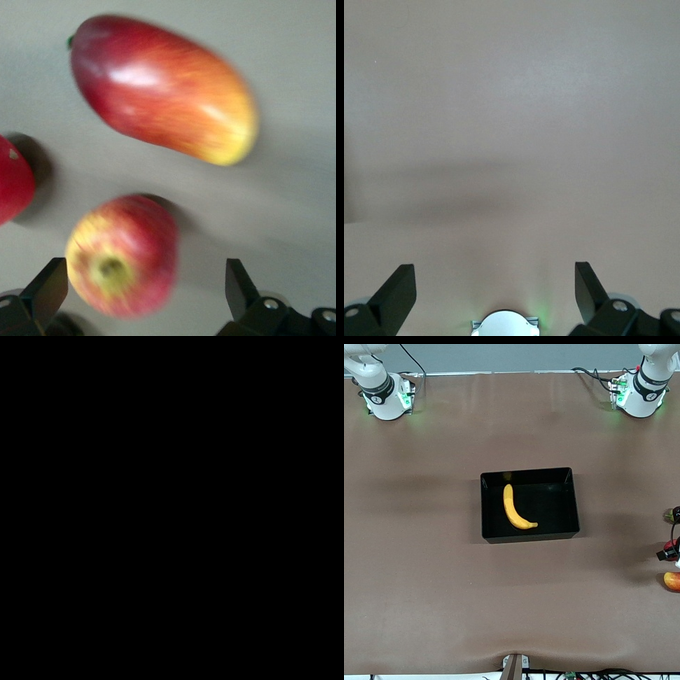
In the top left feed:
Please tell me whether the apple at (122, 256) or the surface at (153, 211) is farther from the camera. Return JSON. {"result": "surface at (153, 211)"}
Tell me which of the surface at (300, 45) and the mango at (162, 87) sits nearer to the lens. Return JSON. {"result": "mango at (162, 87)"}
Distance of the surface at (126, 174) from the lens in inches? No need to be exact. Return JSON. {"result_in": 8}
The surface at (5, 135) is how far from the camera in inches? No need to be exact. Return JSON. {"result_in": 9}
Figure out the depth difference between the surface at (61, 199) and the closer surface at (46, 274)
Answer in inches. No need to be exact. Return JSON. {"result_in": 4}
Has the surface at (128, 57) got more than 10 inches of space between it and the camera? Return JSON. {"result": false}
Say how far the apple at (122, 256) is from the mango at (162, 87). Answer in inches. No need to be exact. Return JSON. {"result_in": 4}
